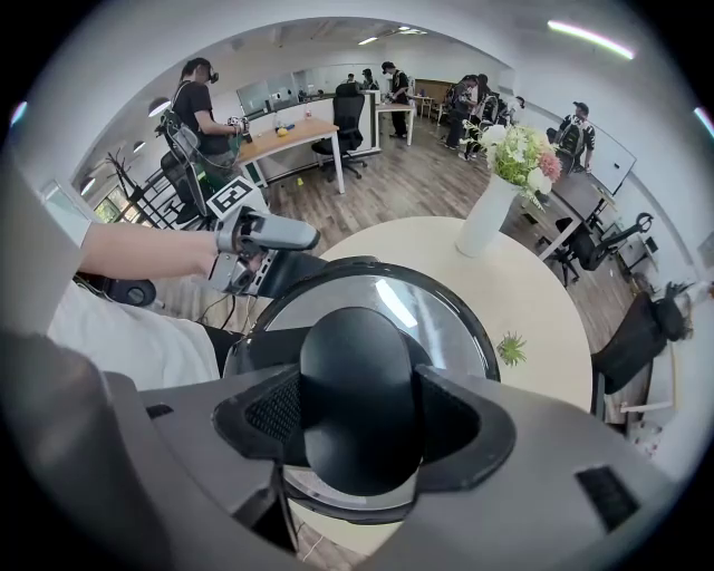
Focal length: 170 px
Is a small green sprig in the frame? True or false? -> true
